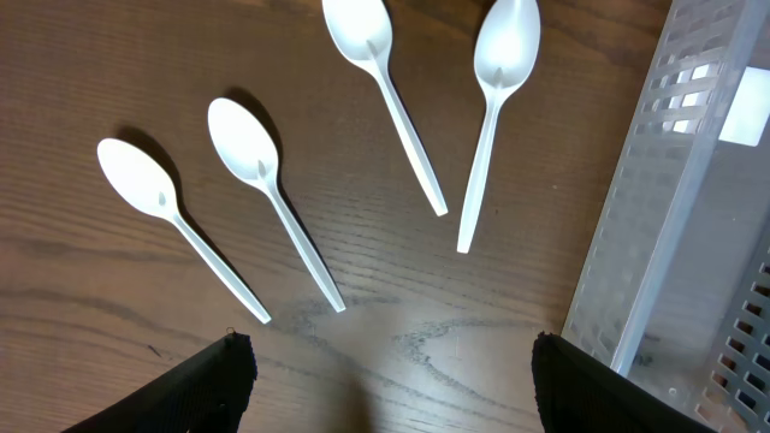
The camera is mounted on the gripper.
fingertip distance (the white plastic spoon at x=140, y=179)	25cm
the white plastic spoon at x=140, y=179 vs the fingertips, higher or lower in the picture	higher
